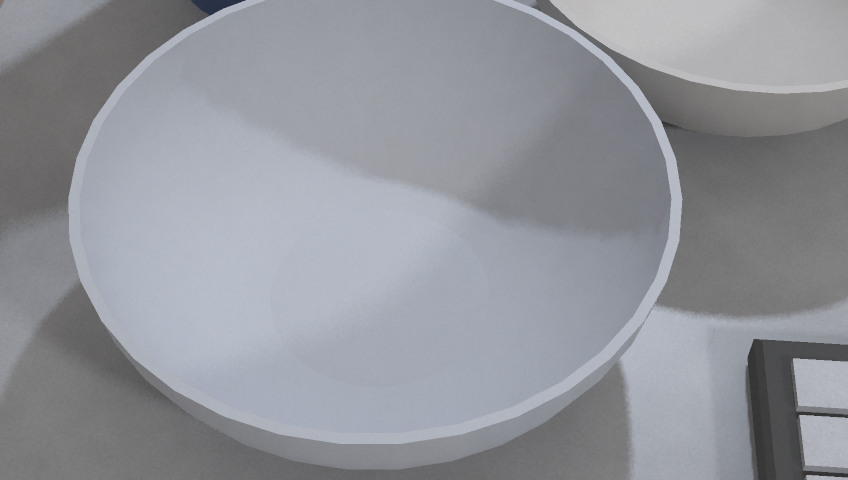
**Question:** What's the range from the camera to the spot at pixel 162,22?
**Answer:** 508 mm

**Question:** At what distance from the camera does the bowl at 375,224 appear?
**Answer:** 444 mm

**Question:** Tell me how far into the scene the spot at pixel 736,206 sits, measured from the camera.
**Answer:** 455 mm

**Question:** I want to know how far the bowl at 375,224 is from the spot at pixel 491,339.
**Answer:** 58 mm

**Question:** What's the z-distance of the spot at pixel 594,55 from the camera?
**Answer:** 415 mm

**Question:** Estimate the true distance between the spot at pixel 736,206 and the spot at pixel 277,230.
**Answer:** 151 mm

**Question:** What's the distance from my viewpoint to the spot at pixel 590,334?
**Answer:** 394 mm

**Question:** Check whether the distance from the camera to the spot at pixel 491,339 is below 900 mm.
**Answer:** yes

